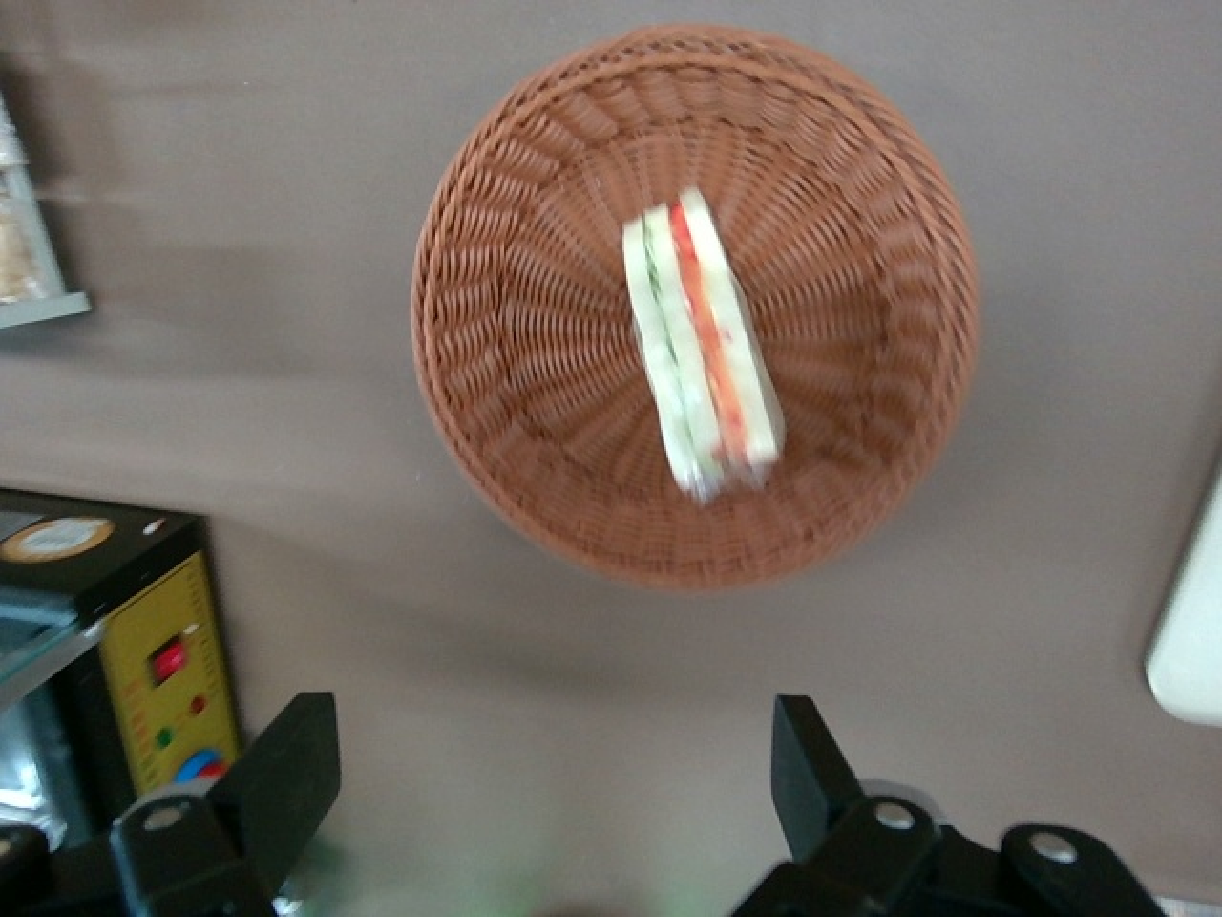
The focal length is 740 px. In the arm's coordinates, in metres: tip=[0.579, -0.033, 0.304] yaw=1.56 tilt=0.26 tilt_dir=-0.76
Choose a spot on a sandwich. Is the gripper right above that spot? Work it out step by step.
Sandwich: pixel (701, 344)
Where the gripper would land: (660, 439)
Offset right in the picture ≈ 0.016 m
Offset up in the picture ≈ 0.039 m
Picture right, in the arm's axes = (cos(yaw), sin(yaw)) = (cos(1.56), sin(1.56)) = (0.011, 1.000)
Picture up, in the arm's axes = (-sin(yaw), cos(yaw)) = (-1.000, 0.011)
Move = offset right × picture right + offset up × picture up = 0.016 × (0.011, 1.000) + 0.039 × (-1.000, 0.011) = (-0.039, 0.016) m
New position = tip + move = (0.579, -0.033) + (-0.039, 0.016) = (0.540, -0.017) m
Length of the move = √((-0.039)² + 0.016²) = 0.042 m
Lined up (within 0.02 m)? 0.042 ≥ 0.02, so no
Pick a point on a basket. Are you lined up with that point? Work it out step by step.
Basket: pixel (501, 478)
Where the gripper would land: (660, 439)
Offset right in the picture ≈ -0.103 m
Offset up in the picture ≈ -0.052 m
Picture right, in the arm's axes = (cos(yaw), sin(yaw)) = (cos(1.56), sin(1.56)) = (0.011, 1.000)
Picture up, in the arm's axes = (-sin(yaw), cos(yaw)) = (-1.000, 0.011)
Move = offset right × picture right + offset up × picture up = -0.103 × (0.011, 1.000) + (-0.052) × (-1.000, 0.011) = (0.051, -0.104) m
New position = tip + move = (0.579, -0.033) + (0.051, -0.104) = (0.630, -0.137) m
Length of the move = √(0.051² + (-0.104)²) = 0.116 m
Lined up (within 0.02 m)? 0.116 ≥ 0.02, so no
